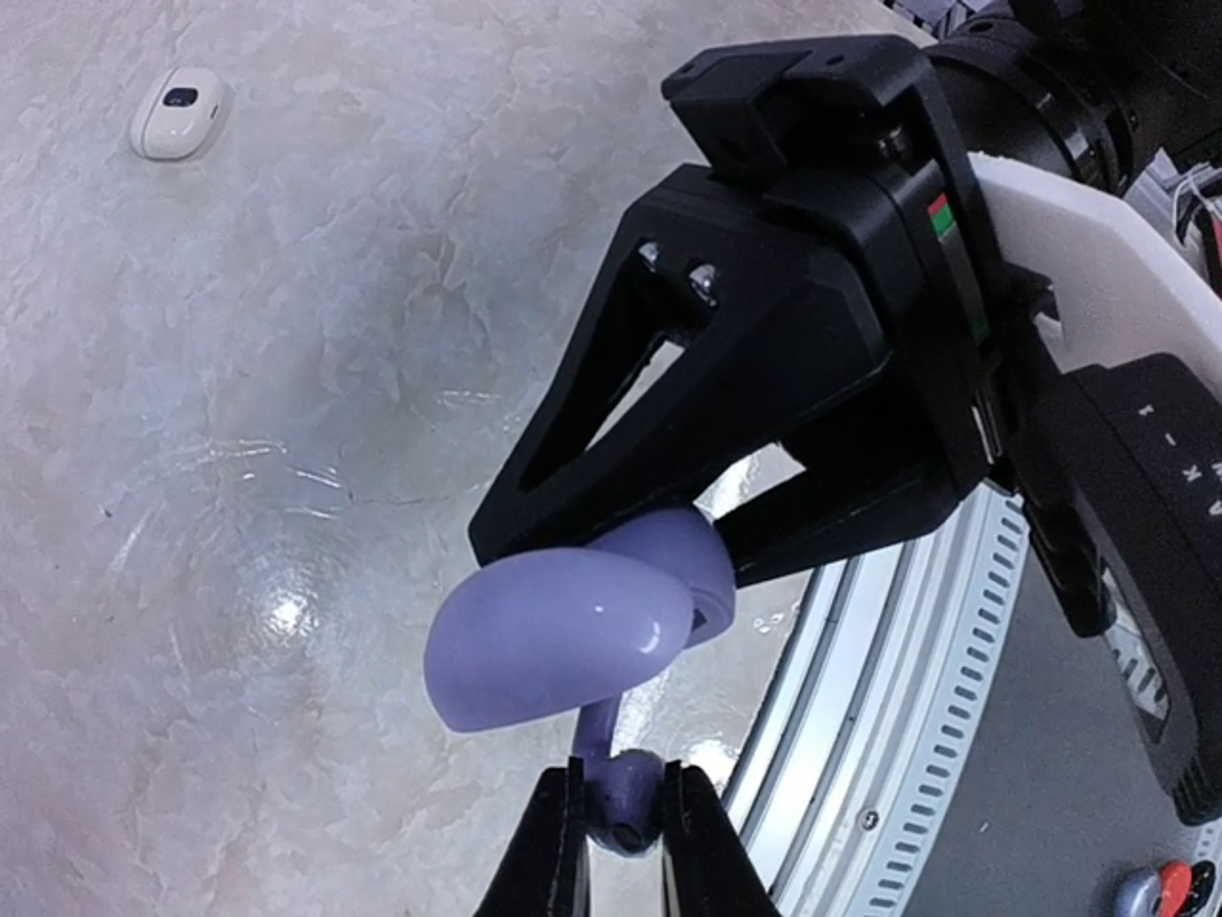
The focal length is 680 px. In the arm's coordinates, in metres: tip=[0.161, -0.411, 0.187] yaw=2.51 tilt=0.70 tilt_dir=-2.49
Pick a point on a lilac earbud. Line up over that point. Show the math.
Lilac earbud: pixel (629, 793)
Where the gripper would land: (621, 793)
Gap right in the picture ≈ 0.000 m
Gap up in the picture ≈ 0.002 m
Picture right, in the arm's axes = (cos(yaw), sin(yaw)) = (cos(2.51), sin(2.51)) = (-0.807, 0.590)
Picture up, in the arm's axes = (-sin(yaw), cos(yaw)) = (-0.590, -0.807)
Move = gap right × picture right + gap up × picture up = 0.000 × (-0.807, 0.590) + 0.002 × (-0.590, -0.807) = (-0.001, -0.002) m
Goal = tip + move = (0.161, -0.411) + (-0.001, -0.002) = (0.160, -0.413) m
Length of the move = √((-0.001)² + (-0.002)²) = 0.002 m
Lined up to begin with (within 0.02 m)? 0.002 < 0.02, so yes
